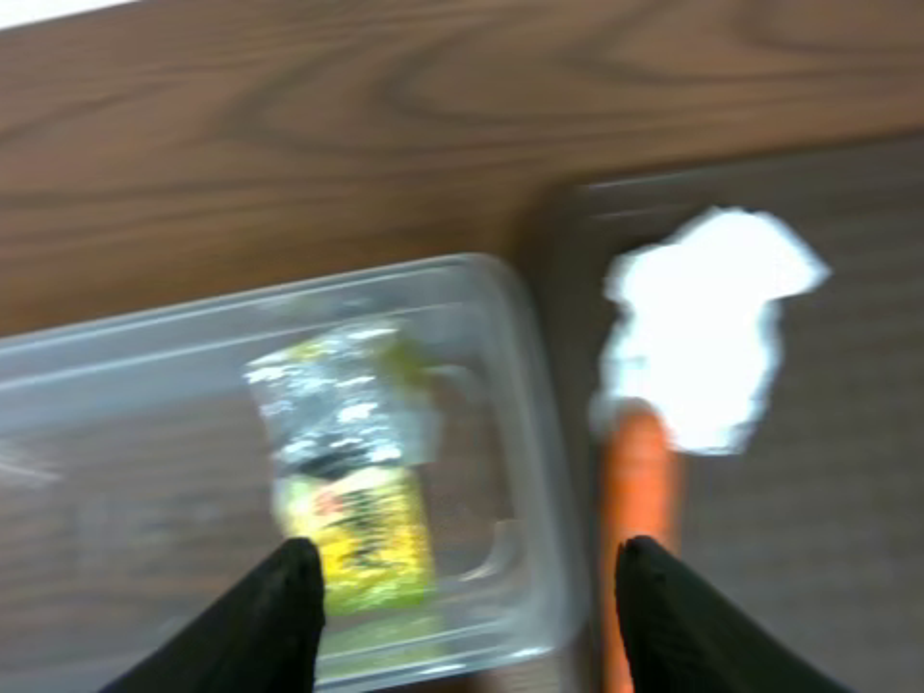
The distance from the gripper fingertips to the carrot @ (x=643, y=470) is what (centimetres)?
The carrot @ (x=643, y=470) sits 18.1 centimetres from the gripper's fingertips.
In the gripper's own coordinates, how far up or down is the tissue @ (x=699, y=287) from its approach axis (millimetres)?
The up/down offset of the tissue @ (x=699, y=287) from the tool axis, in the end effector's frame, is 28 millimetres down.
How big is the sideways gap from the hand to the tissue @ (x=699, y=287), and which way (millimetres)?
Centering the tool tip on the tissue @ (x=699, y=287) calls for a sideways translation of 104 millimetres to the right.
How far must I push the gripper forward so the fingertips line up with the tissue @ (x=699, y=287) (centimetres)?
The approach-axis offset between the TCP and the tissue @ (x=699, y=287) is 19.6 centimetres.
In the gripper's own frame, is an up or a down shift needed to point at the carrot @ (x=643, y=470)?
In the gripper's frame, pointing straight at the carrot @ (x=643, y=470) requires the gripper to move down.
